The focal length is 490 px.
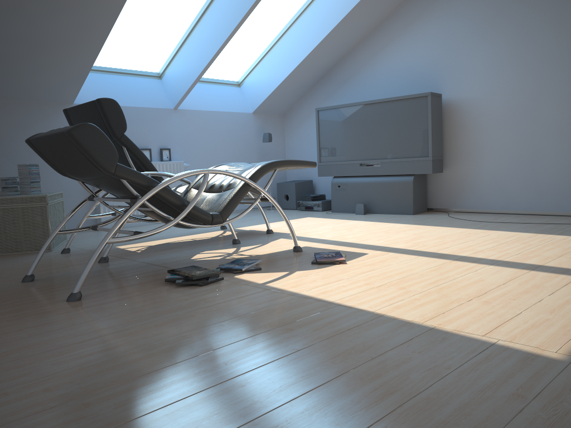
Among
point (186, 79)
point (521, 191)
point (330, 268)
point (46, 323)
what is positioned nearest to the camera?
point (46, 323)

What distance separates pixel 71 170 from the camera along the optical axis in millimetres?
3068

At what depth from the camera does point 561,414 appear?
1.26 m

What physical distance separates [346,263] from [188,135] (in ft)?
13.8

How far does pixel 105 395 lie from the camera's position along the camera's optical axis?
1491 mm

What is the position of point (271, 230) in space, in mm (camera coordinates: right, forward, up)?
(-142, 4933, -164)

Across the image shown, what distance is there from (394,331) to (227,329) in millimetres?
676

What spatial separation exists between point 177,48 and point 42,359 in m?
5.33

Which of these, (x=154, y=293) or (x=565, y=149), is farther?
(x=565, y=149)

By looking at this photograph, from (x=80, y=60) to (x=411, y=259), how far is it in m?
3.96

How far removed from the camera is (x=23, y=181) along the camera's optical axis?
15.5ft

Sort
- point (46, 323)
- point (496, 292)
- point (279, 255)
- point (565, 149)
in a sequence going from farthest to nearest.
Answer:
point (565, 149)
point (279, 255)
point (496, 292)
point (46, 323)

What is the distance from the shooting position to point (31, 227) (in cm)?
439

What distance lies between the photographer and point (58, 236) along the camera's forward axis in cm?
484

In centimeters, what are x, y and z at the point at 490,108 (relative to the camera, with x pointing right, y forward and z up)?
(236, 568, 121)

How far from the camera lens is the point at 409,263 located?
3188 millimetres

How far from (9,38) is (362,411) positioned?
4.69m

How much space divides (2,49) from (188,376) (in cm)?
430

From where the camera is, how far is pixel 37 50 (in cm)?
476

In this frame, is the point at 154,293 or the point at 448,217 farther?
the point at 448,217

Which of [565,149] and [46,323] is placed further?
[565,149]

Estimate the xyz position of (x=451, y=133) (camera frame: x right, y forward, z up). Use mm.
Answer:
(2030, 6050, 986)

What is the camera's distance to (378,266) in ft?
10.4
